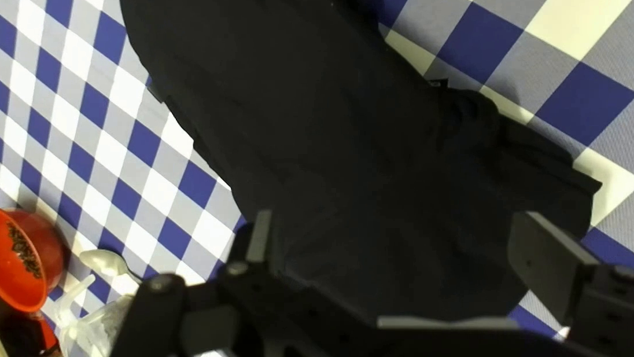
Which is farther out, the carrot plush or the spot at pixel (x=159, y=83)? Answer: can't see any carrot plush
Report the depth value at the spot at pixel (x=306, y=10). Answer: approx. 33.7 centimeters
